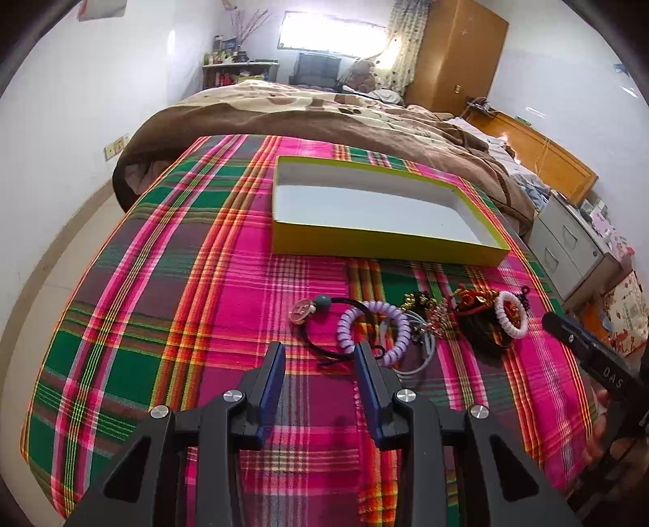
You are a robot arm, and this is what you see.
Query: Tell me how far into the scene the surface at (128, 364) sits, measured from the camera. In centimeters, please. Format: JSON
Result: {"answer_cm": 12.1}
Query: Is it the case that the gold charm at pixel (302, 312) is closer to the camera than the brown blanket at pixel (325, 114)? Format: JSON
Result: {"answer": true}
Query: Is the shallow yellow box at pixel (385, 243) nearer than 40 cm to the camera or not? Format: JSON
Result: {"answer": true}
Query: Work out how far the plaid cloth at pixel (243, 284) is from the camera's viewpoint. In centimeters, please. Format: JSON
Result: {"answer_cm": 18.3}
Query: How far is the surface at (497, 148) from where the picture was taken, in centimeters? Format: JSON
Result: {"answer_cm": 117.5}
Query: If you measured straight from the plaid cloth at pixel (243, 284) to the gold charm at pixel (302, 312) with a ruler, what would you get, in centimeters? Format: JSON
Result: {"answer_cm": 5.3}
